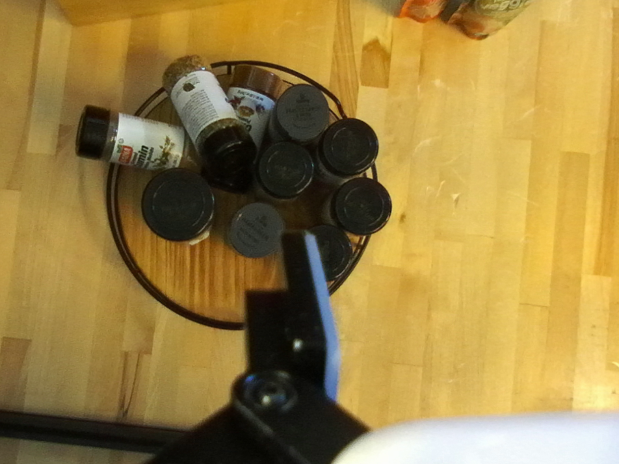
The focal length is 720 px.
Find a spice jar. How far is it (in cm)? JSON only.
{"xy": [215, 129], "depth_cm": 57.1}
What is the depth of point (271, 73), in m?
0.661
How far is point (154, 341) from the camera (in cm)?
67.3
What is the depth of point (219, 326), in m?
0.660
